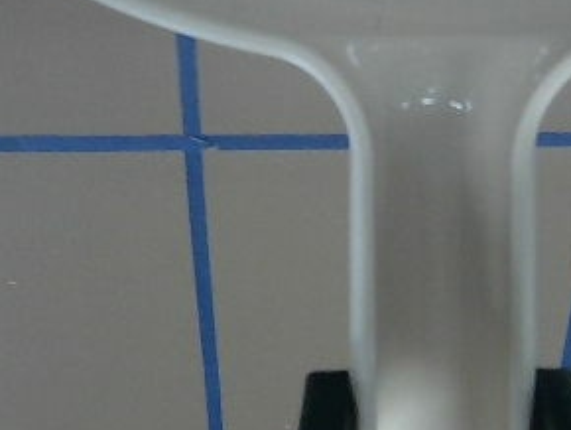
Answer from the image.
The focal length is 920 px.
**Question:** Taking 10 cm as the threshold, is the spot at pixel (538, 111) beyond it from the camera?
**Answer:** Yes

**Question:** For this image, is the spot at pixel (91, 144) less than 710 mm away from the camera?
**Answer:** Yes

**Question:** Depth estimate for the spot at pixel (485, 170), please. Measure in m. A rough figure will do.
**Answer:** That's 0.15 m.

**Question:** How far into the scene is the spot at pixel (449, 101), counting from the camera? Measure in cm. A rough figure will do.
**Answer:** Close to 16 cm.

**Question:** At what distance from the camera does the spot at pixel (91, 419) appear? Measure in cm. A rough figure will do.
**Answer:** Around 60 cm.

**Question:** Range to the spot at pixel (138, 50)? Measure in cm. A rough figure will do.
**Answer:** 47 cm or so.

